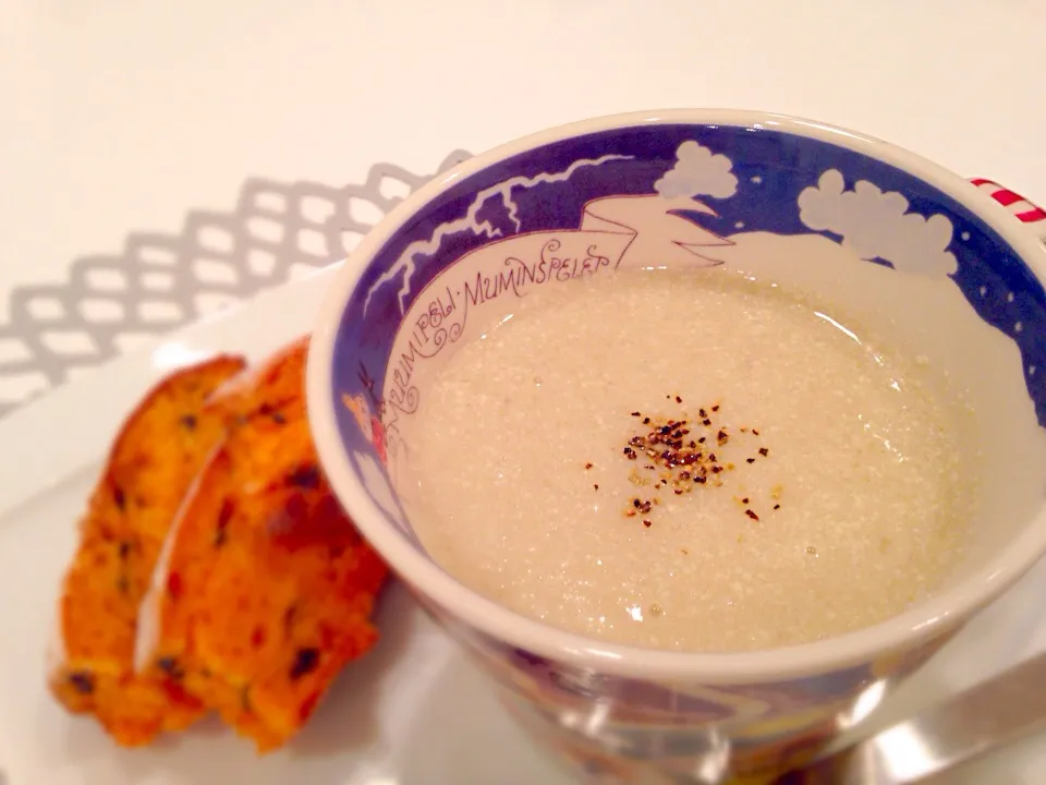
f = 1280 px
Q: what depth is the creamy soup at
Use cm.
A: 19
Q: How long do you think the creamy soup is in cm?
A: 8
